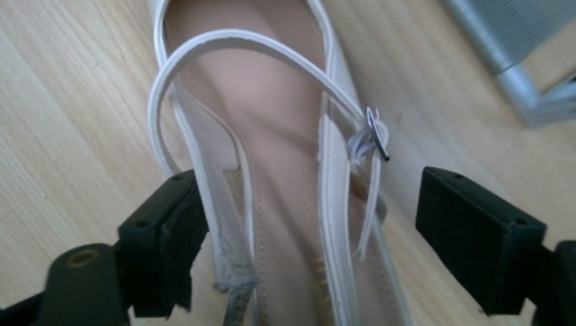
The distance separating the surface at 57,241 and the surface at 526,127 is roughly 26 cm.
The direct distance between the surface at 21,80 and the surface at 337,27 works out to 16 cm.
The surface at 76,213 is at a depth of 15 cm.
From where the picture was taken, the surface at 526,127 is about 16 cm away.
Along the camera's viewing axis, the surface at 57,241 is 15 cm out.
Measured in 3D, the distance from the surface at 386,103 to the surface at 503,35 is 7 cm.
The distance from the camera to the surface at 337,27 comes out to 16 cm.
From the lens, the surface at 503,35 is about 15 cm away.
